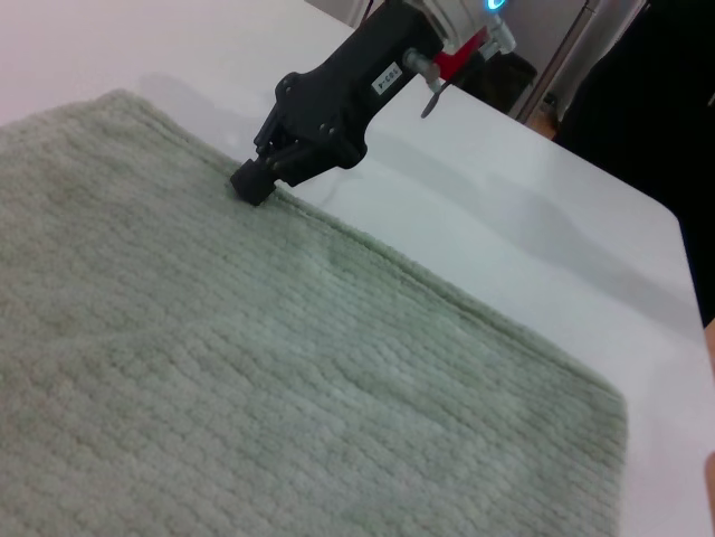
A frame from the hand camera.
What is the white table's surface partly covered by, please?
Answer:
A green textured cloth
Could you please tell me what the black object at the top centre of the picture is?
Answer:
A robot gripper
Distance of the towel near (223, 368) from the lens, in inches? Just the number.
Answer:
12.2
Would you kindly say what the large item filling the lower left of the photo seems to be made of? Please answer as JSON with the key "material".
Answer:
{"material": "soft fabric"}
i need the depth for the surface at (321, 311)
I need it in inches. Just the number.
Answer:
14.5
